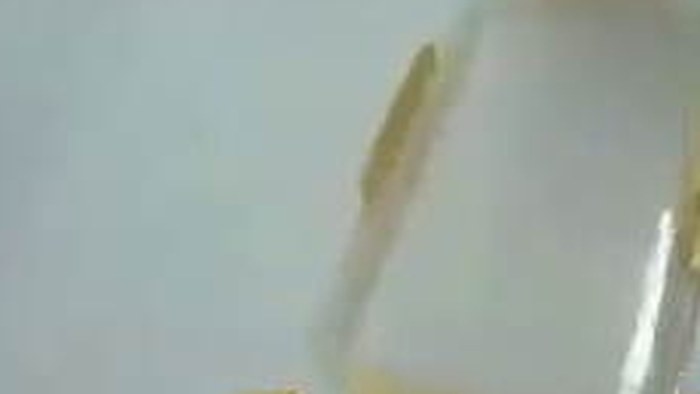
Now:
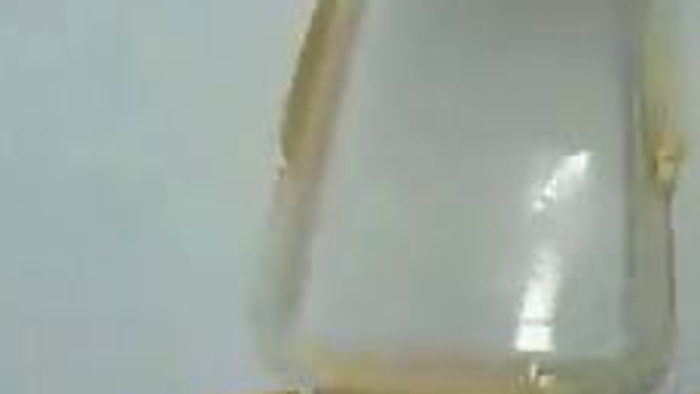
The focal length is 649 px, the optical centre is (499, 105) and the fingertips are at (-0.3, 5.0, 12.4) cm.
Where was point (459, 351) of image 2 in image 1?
out of view
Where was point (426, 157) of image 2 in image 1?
[496, 222]
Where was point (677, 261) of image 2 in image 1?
[695, 347]
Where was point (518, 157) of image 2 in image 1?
[577, 237]
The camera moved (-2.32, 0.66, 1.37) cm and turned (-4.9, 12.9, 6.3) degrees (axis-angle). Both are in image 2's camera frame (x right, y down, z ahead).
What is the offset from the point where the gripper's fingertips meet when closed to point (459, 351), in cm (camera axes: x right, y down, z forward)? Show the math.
Same point in image 1: out of view, so can't triangulate
Estimated depth ≈ 16.0 cm
Right of the camera ≈ -1.0 cm
Down from the camera ≈ 6.4 cm
Offset = (right, down, depth) − fingertips = (-1.0, 6.4, 16.0) − (-0.3, 5.0, 12.4) = (-0.7, 1.4, 3.6) cm
If I closed now, would that point be between the fingertips? no
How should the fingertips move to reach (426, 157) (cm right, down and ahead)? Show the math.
Same point in image 1: (496, 222)
Lens distortion: small
Corrected for the turn = (496, 222) rotated by (4.9, -12.9, -6.3) degrees = (358, 175)
Parallax in x = 358 − 426 = -68 px
Pixels from centre = 358 − 499 = -141 px
Depth = (focal length × move right − pixels from centre × move ahead) / parallax = (649 × (-2.32) − (-141) × 1.37) / (-68) = (-1505.68 − (-193.17)) / (-68) = -1312.51 / (-68) = 19.3 cm
Right of the camera = (x − centre x) × depth / focal length = (426 − 499) × 19.3 / 649 = -2.2 cm
Down from the camera = (y − centre y) × depth / focal length = (157 − 105) × 19.3 / 649 = 1.5 cm
Offset = (right, down, depth) − fingertips = (-2.2, 1.5, 19.3) − (-0.3, 5.0, 12.4) = (-1.9, -3.5, 6.9) cm
If I closed now, would that point be between the fingertips? no
